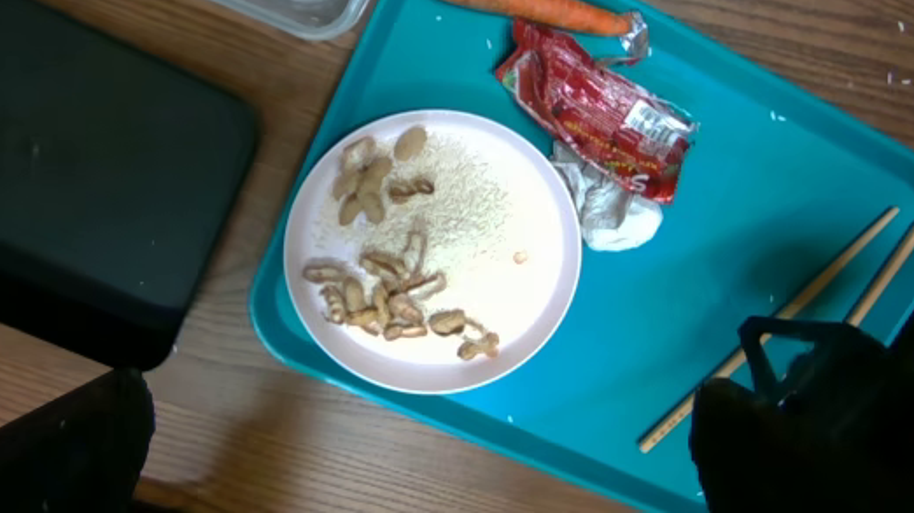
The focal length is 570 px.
<question>distance camera the teal tray at (x=797, y=174)
(A) 0.680 meters
(B) 0.116 meters
(C) 0.209 meters
(D) 0.377 meters</question>
<answer>D</answer>
<question>How far sideways must you move the gripper to be aligned with the teal tray at (x=797, y=174)?
(A) right: 0.250 meters
(B) left: 0.250 meters</question>
<answer>A</answer>
<question>From this vantage point, how far off is the red wrapper at (x=599, y=111)?
(A) 1.074 meters
(B) 0.610 meters
(C) 0.197 meters
(D) 0.346 meters</question>
<answer>D</answer>
<question>Lateral offset direction of the red wrapper at (x=599, y=111) relative to the TCP: left or right?
(A) right
(B) left</question>
<answer>A</answer>
